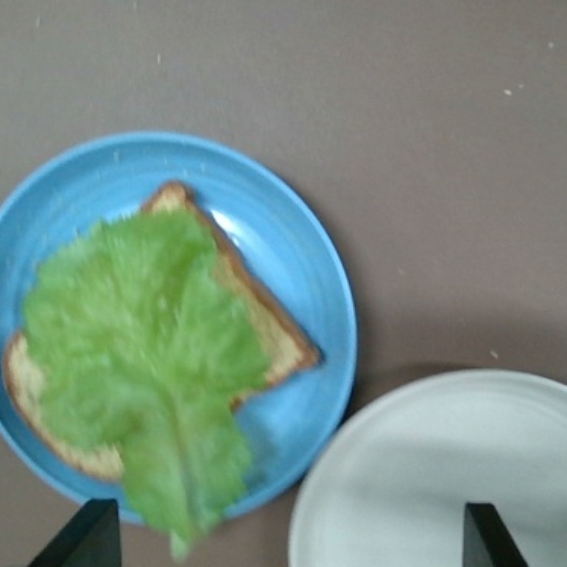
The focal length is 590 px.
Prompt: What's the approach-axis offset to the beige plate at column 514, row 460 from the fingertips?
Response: 14.3 centimetres

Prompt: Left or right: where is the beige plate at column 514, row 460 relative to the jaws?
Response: right

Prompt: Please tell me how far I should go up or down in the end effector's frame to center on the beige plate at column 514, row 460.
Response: down: 4.1 centimetres

